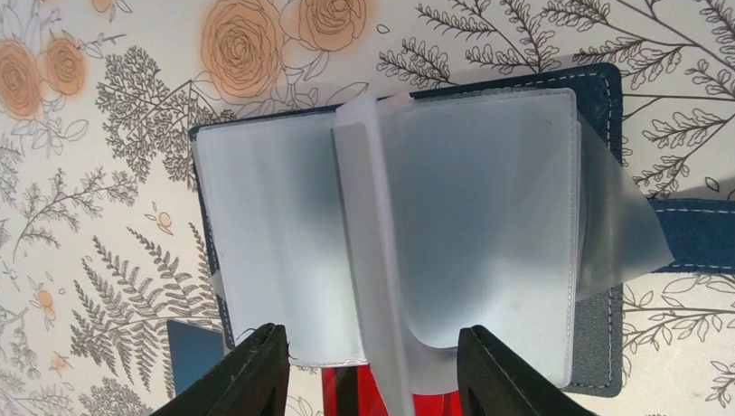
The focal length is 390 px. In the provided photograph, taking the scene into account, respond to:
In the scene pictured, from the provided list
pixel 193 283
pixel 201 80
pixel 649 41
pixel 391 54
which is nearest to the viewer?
pixel 649 41

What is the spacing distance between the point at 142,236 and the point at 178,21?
0.344 feet

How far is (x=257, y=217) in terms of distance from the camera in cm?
14.6

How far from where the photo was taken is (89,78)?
18.5cm

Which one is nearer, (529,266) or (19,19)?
(529,266)

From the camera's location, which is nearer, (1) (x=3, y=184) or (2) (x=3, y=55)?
(2) (x=3, y=55)

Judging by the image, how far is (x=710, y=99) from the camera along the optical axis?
0.345ft

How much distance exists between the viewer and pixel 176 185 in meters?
0.181

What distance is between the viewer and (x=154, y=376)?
21.9 cm

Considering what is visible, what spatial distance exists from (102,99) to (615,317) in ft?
0.762

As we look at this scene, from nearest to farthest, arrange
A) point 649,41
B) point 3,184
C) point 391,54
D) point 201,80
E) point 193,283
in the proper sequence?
point 649,41 → point 391,54 → point 201,80 → point 193,283 → point 3,184

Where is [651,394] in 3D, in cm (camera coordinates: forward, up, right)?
(12.7, -6.1, 9.3)

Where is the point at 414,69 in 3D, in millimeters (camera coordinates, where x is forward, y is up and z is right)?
(131, 47, 16)

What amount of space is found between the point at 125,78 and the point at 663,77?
0.678ft

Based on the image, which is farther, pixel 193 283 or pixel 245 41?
pixel 193 283

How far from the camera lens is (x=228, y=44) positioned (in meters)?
0.154

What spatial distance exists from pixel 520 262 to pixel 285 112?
0.100 metres

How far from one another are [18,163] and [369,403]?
23.3cm

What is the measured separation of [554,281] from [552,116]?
0.163ft

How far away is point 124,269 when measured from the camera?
0.207 metres

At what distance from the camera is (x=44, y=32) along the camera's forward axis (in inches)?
7.44

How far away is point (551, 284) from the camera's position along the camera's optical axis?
4.72 inches

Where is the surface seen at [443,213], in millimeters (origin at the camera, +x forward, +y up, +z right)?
(123, -2, 24)
